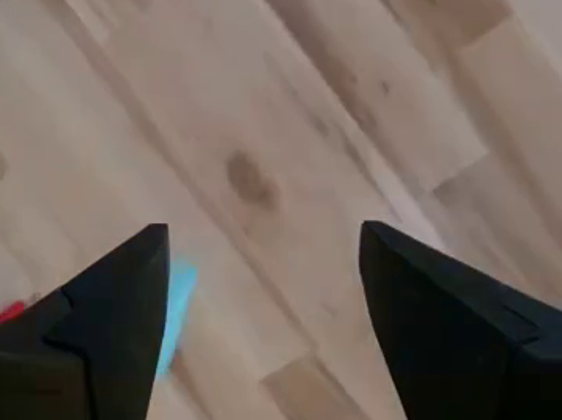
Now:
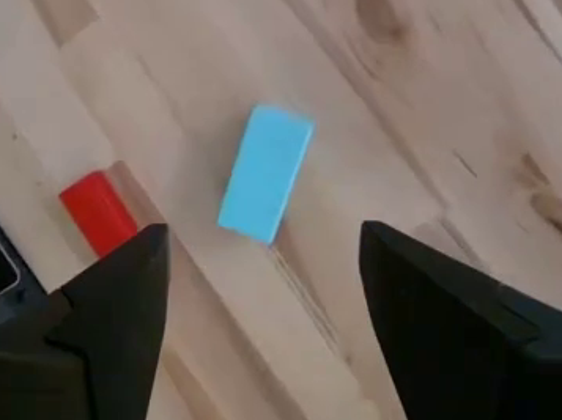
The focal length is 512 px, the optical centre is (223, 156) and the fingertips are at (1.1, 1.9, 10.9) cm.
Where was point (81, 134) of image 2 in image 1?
[1, 269]
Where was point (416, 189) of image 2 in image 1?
[287, 330]
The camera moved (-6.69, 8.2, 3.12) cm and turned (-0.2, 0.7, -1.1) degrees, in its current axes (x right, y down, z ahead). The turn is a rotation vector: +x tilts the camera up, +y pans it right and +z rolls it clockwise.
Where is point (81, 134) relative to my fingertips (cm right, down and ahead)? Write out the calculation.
Same point in image 1: (1, 269)
Lens distortion: small
Corrected for the turn = (1, 269) rotated by (0.2, -0.7, 1.1) degrees = (-8, 263)
Shift in y = 263 - 134 = 129 px
Pixels from centre = 263 - 156 = 107 px
Depth = (focal length * move down - pixels from centre * move ahead) / shift = (512 * 8.2 - 107 * 3.12) / 129 = (4198.4 - 333.84) / 129 = 3864.56 / 129 = 30.0 cm
Right of the camera = (x - centre x) * depth / focal length = (81 - 223) * 30.0 / 512 = -8.3 cm
Down from the camera = (y - centre y) * depth / focal length = (134 - 156) * 30.0 / 512 = -1.3 cm
Offset = (right, down, depth) - fingertips = (-8.3, -1.3, 30.0) - (1.1, 1.9, 10.9) = (-9.4, -3.2, 19.1) cm
Between the fingers? no
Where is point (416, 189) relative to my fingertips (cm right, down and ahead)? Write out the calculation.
Same point in image 1: (287, 330)
Lens distortion: small
Corrected for the turn = (287, 330) rotated by (0.2, -0.7, 1.1) degrees = (277, 329)
Shift in y = 329 - 189 = 140 px
Pixels from centre = 329 - 156 = 173 px
Depth = (focal length * move down - pixels from centre * move ahead) / shift = (512 * 8.2 - 173 * 3.12) / 140 = (4198.4 - 539.76) / 140 = 3658.64 / 140 = 26.1 cm
Right of the camera = (x - centre x) * depth / focal length = (416 - 223) * 26.1 / 512 = 9.8 cm
Down from the camera = (y - centre y) * depth / focal length = (189 - 156) * 26.1 / 512 = 1.7 cm
Offset = (right, down, depth) - fingertips = (9.8, 1.7, 26.1) - (1.1, 1.9, 10.9) = (8.7, -0.2, 15.2) cm
Between the fingers? no
